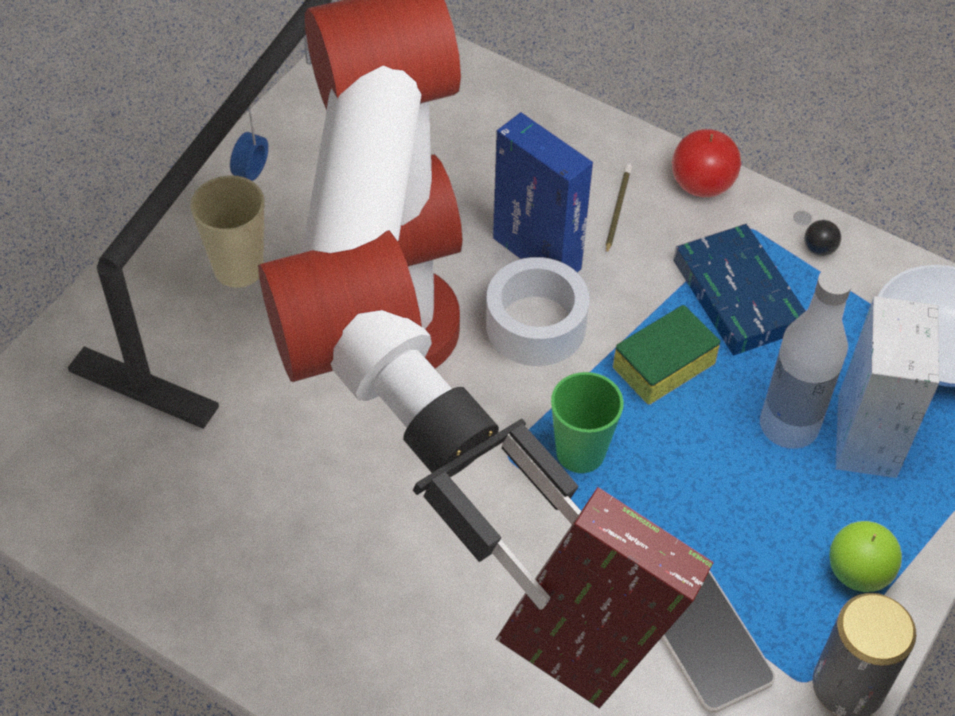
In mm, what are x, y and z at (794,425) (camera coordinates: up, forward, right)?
(-66, 1527, 309)

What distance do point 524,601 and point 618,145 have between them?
76.4cm

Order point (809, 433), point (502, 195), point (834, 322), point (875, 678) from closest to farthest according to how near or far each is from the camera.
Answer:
point (875, 678) → point (834, 322) → point (809, 433) → point (502, 195)

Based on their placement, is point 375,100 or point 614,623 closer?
point 614,623

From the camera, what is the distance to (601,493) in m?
1.108

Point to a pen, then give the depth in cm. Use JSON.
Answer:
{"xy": [617, 207], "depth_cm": 173.3}

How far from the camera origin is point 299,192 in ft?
5.738

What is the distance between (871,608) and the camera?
1.323 meters

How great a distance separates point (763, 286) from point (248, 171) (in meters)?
0.552

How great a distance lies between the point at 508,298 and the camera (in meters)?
1.649

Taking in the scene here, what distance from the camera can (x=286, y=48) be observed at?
5.207ft

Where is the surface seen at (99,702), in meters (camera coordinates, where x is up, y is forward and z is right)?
(-0.465, 2.113, -0.509)

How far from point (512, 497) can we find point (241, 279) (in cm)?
35.2

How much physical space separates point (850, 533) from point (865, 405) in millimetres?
119

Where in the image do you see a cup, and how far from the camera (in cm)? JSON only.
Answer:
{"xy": [585, 411], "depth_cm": 153.9}

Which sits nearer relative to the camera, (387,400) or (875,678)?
(387,400)

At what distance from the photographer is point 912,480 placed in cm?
154.1

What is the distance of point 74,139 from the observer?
271.3cm

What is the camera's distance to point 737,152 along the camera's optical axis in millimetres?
1716
